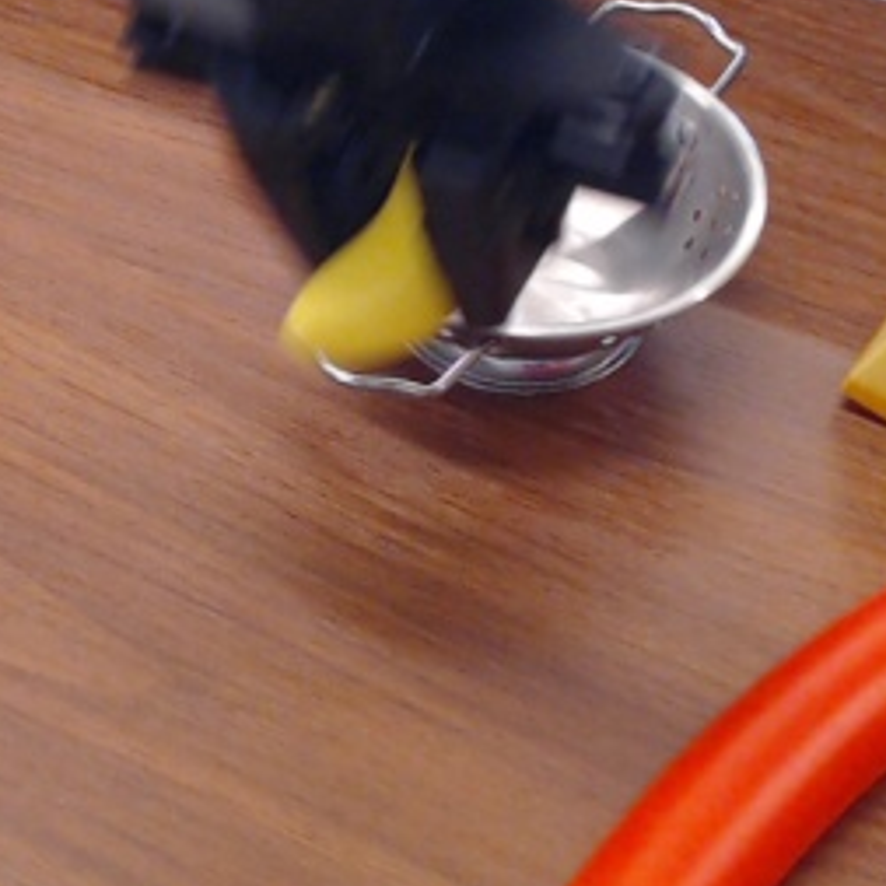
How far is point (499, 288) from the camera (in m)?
0.351
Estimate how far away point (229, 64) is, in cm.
35.2
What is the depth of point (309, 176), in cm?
36.2
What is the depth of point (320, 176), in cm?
36.6
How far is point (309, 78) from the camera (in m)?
0.328
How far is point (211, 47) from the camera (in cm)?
36.1
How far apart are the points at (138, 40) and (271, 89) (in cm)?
3.0
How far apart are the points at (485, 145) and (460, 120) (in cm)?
0.5
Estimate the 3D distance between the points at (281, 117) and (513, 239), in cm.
4.3
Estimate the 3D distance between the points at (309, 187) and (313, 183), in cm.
0.1
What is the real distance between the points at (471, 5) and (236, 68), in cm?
4.4
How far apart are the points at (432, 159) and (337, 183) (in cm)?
3.9
